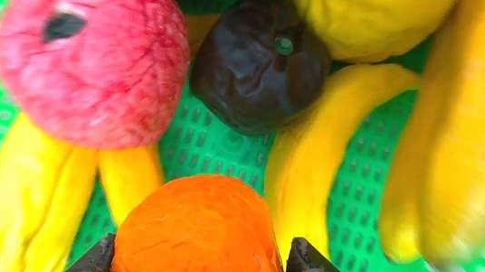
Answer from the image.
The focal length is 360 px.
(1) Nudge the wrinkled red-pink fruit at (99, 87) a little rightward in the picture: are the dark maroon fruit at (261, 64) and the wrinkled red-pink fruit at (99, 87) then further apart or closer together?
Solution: Closer together.
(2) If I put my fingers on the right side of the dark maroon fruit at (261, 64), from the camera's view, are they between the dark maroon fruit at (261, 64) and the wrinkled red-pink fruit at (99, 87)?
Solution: No.
